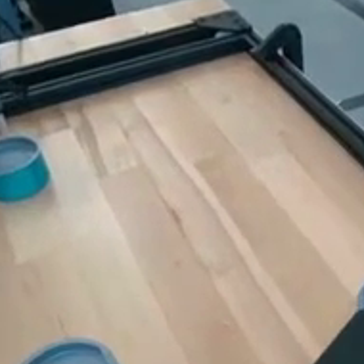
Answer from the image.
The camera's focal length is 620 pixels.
Operator: What's the depth of point x=292, y=140 in this frame?
Robot: approx. 26.2 in
Operator: how far apart point x=100, y=37 and point x=117, y=334
Robot: approx. 20.3 in
Operator: I want the depth gap: how far behind point x=117, y=334 is point x=284, y=144?
Robot: approx. 6.4 in
Operator: Compare point x=282, y=114 with point x=100, y=37: which one is closer to the camera?
Robot: point x=282, y=114
Operator: Quick one: depth of point x=223, y=12?
Robot: approx. 34.7 in
